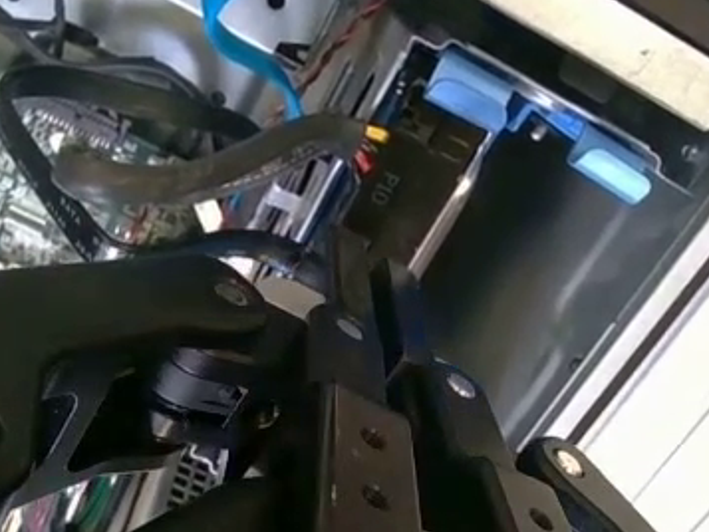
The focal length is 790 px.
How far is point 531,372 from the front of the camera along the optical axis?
0.657 ft

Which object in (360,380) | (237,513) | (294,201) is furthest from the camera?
(294,201)

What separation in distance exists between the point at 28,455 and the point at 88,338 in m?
0.02

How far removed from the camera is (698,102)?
14.7cm

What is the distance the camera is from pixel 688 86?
0.15 metres

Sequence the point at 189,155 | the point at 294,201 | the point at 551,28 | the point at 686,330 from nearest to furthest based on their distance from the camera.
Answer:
the point at 551,28
the point at 294,201
the point at 189,155
the point at 686,330

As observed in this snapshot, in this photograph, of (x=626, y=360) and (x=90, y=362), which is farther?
(x=626, y=360)

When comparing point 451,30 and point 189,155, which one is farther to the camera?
point 189,155

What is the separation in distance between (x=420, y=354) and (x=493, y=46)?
0.07 m

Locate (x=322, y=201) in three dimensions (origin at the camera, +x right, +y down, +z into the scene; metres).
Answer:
(-0.007, -0.014, 0.179)

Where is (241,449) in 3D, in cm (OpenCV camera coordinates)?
(-1.6, 2.7, 11.2)

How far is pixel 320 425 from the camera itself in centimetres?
9.3

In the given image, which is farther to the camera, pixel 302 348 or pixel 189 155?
pixel 189 155

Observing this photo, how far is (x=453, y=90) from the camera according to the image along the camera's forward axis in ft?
0.51

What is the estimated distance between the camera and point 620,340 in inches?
6.66

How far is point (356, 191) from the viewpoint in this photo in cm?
16.9

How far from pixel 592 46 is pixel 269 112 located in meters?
0.17

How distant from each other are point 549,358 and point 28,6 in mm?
225

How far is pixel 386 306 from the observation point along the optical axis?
0.14 m

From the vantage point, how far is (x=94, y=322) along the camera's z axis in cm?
9.2

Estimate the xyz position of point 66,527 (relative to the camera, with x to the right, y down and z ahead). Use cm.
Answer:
(-11.3, 10.2, 29.9)

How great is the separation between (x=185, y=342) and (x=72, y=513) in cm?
23.7

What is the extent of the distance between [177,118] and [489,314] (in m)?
0.14
